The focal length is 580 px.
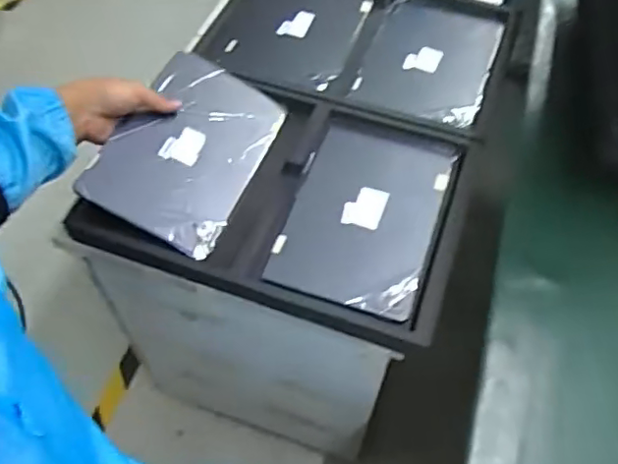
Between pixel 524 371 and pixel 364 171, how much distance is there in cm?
31.5

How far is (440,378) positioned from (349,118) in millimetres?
536

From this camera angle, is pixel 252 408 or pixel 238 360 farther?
pixel 252 408

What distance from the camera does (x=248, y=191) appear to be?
69.2cm

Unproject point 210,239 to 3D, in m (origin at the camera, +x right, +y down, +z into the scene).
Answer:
(-0.110, 0.008, 0.650)

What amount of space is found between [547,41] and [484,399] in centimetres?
45.5

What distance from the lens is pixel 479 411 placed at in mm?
455

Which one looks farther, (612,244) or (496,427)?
(612,244)

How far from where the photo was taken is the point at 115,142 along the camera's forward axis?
65.4cm

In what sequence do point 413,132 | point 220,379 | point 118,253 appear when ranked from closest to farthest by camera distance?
point 118,253 → point 413,132 → point 220,379

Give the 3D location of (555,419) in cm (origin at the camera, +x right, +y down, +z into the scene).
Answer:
(19.3, 14.7, 45.3)

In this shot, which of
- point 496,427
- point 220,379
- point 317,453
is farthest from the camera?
point 317,453

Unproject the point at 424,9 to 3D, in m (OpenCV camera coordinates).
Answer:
(0.177, -0.339, 0.881)

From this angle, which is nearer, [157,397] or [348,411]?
[348,411]

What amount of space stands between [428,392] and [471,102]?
549 millimetres

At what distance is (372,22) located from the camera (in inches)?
33.91

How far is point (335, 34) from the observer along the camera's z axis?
838 mm

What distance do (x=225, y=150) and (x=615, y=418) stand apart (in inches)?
19.22

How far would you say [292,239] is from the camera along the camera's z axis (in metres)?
0.656

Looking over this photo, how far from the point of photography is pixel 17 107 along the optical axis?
0.548 m

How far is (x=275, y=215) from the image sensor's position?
0.673 meters

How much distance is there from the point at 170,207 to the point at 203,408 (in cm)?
57.4

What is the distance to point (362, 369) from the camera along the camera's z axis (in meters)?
0.688
